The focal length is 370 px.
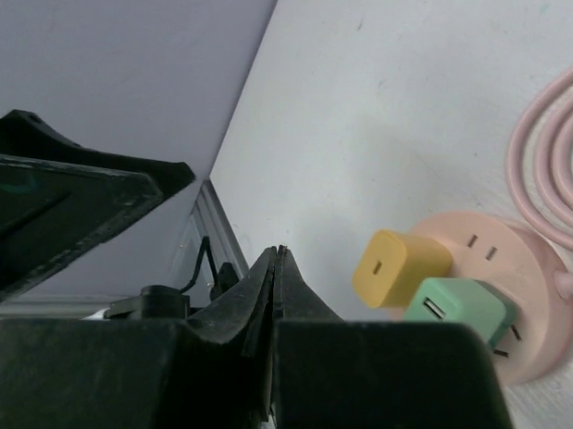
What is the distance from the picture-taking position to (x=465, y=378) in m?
0.03

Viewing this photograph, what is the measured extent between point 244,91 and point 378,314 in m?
0.41

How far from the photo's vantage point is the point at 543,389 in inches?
7.36

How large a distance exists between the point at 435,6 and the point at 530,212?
0.18 m

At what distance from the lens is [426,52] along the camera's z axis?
0.28m

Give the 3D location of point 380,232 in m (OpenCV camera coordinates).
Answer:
(0.053, 0.010, 0.204)

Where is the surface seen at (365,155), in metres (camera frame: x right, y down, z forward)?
(0.070, -0.052, 0.323)

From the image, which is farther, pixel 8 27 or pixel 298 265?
pixel 8 27

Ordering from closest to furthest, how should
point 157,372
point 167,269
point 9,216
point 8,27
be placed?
1. point 157,372
2. point 9,216
3. point 8,27
4. point 167,269

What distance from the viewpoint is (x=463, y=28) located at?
0.837 ft

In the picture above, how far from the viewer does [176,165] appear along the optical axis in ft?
0.77

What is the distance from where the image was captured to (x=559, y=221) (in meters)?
0.19

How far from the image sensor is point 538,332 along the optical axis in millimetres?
169

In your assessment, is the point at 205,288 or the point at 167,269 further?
the point at 167,269

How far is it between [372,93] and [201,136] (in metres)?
0.35

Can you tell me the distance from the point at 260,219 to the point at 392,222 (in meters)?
0.22

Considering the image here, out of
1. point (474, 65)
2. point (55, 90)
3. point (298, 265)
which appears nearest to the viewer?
point (474, 65)

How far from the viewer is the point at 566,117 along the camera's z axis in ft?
0.63

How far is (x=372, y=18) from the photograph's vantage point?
0.34 metres

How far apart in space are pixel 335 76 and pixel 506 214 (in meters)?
0.23

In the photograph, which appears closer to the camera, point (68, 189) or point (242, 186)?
point (68, 189)

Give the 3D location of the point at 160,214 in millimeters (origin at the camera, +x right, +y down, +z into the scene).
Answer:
(-229, -1, 664)

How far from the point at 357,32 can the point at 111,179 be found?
11.72 inches
